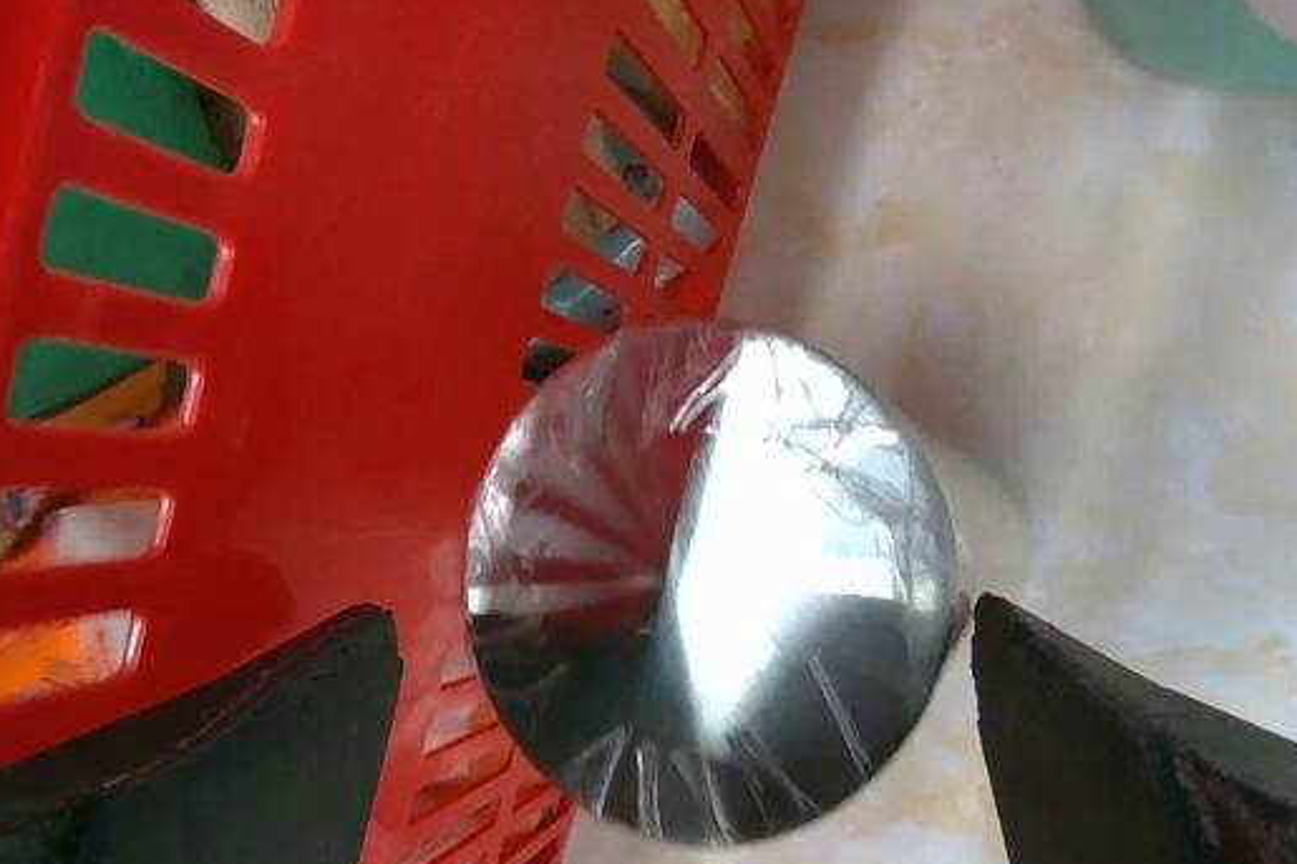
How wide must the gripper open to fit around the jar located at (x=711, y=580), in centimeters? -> 6.6cm.
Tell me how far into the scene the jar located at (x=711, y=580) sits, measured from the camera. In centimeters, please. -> 12.3cm.
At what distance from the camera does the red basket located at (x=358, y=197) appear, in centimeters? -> 13.2cm.
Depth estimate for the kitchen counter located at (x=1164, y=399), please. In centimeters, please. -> 24.2cm.
